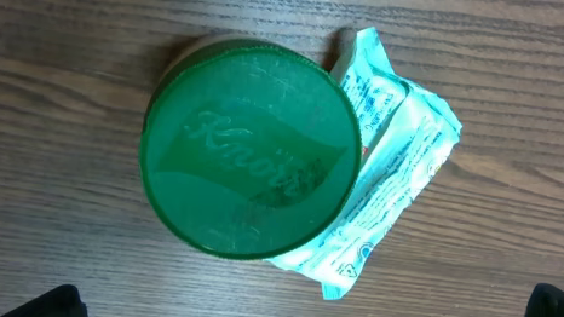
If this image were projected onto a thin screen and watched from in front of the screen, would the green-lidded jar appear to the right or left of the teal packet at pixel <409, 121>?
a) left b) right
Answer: a)
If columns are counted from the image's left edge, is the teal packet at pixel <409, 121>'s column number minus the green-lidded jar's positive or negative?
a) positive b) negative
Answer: a)
